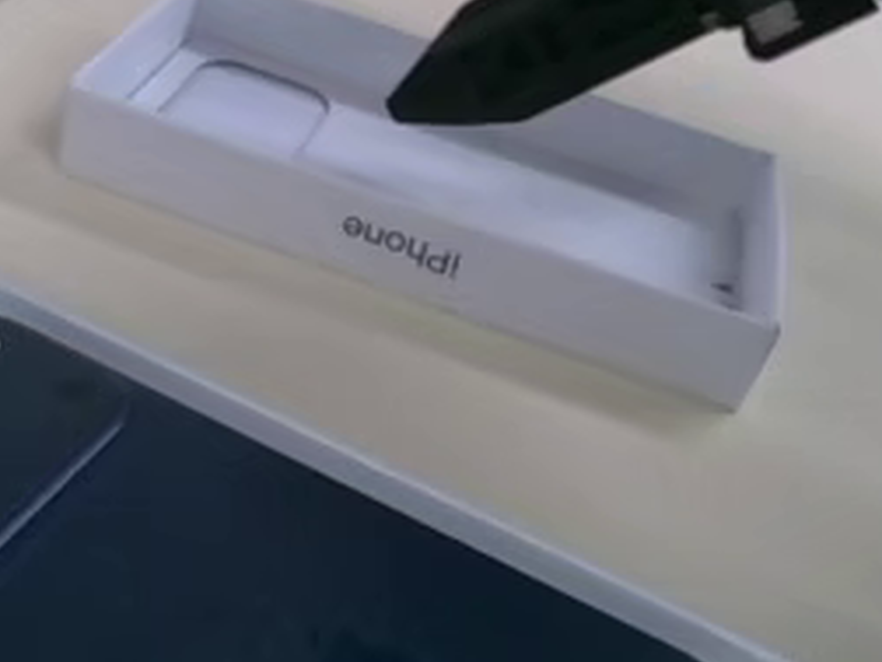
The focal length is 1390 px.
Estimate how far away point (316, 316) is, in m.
0.315
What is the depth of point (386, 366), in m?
0.306
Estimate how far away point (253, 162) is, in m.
0.326
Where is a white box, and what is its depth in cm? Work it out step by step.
Location: (649, 211)
Edges: (96, 59), (782, 292)
Span in the image = √((782 - 96)² + (292 - 59)²) = 724 px
Real span ≈ 17.9 cm
Distance = focal length × real span / span in the image = 1390 × 17.9 / 724 = 34.4 cm
